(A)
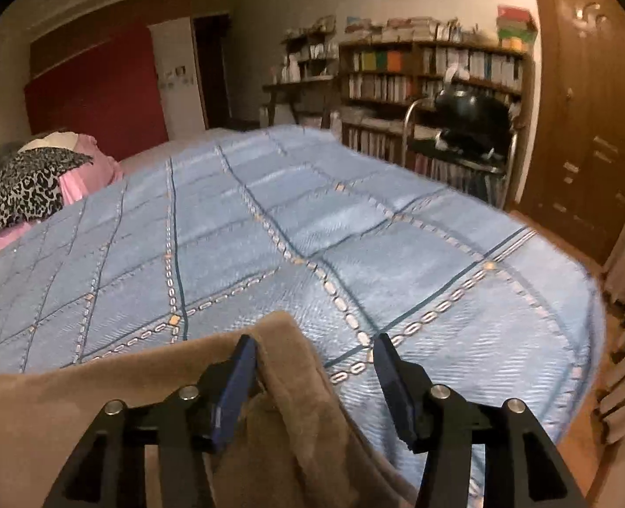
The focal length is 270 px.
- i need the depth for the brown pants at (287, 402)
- Looks like 10.4cm.
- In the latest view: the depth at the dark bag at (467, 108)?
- It's roughly 107.3cm from the lens.
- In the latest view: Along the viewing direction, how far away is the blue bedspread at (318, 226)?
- That's 31.2cm.
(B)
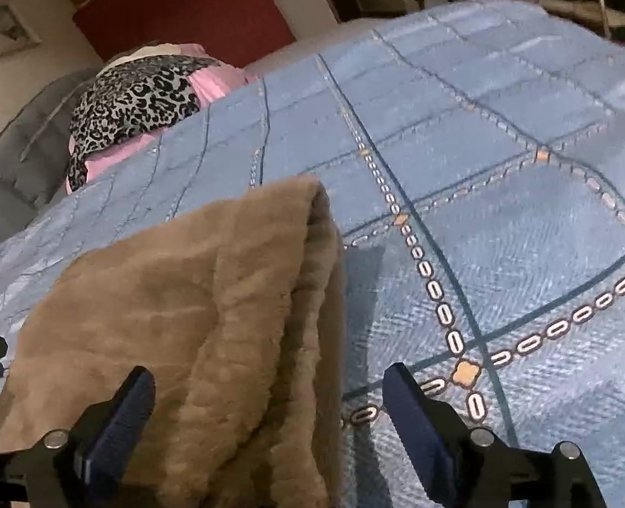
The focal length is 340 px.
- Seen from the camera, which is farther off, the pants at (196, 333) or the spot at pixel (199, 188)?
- I think the spot at pixel (199, 188).
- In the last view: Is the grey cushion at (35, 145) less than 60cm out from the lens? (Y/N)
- N
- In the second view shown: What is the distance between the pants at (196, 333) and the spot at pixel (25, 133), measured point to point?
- Straight line: 175.3cm.
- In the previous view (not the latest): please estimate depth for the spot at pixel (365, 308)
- It's about 19.3cm away.
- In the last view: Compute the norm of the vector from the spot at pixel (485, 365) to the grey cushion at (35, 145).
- I get 183.4cm.
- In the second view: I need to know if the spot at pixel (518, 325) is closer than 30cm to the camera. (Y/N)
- Y
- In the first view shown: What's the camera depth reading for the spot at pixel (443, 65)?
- It's about 133.8cm away.
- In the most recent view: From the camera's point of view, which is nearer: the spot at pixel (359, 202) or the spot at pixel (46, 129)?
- The spot at pixel (359, 202) sits closer.
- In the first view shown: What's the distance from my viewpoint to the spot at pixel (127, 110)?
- Around 234.3cm.
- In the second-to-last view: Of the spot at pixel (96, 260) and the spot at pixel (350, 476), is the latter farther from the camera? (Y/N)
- N
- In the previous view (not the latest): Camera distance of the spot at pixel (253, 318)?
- I'd estimate 19.5cm.
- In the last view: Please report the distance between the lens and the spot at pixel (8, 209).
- Its depth is about 106.5cm.
